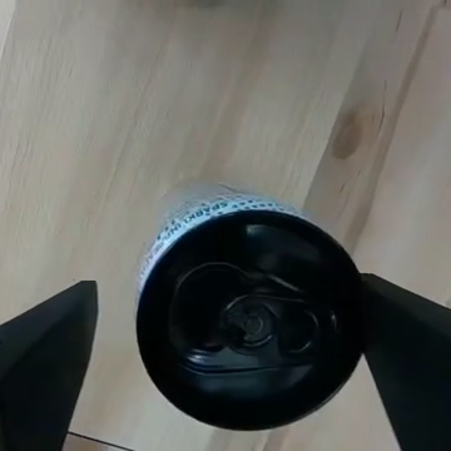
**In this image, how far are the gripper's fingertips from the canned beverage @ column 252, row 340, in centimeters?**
1.6 cm

